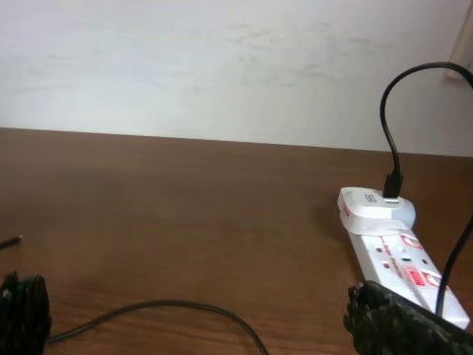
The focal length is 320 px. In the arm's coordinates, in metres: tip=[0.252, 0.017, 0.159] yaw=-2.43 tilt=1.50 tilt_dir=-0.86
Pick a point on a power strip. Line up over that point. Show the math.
Power strip: pixel (396, 262)
Spot straight below the gripper: below the picture
Gap right in the picture: about 0.188 m
Gap up in the picture: about 0.166 m
Picture right, in the arm's axes = (cos(yaw), sin(yaw)) = (cos(-2.43), sin(-2.43)) = (-0.757, -0.653)
Picture up, in the arm's axes = (-sin(yaw), cos(yaw)) = (0.653, -0.757)
Move = gap right * picture right + gap up * picture up = 0.188 * (-0.757, -0.653) + 0.166 * (0.653, -0.757) = (-0.034, -0.248) m
New position = tip + move = (0.252, 0.017) + (-0.034, -0.248) = (0.218, -0.231) m
Length of the move = sqrt((-0.034)^2 + (-0.248)^2) = 0.250 m
Lined up already (within 0.02 m)? 0.250 >= 0.02, so no
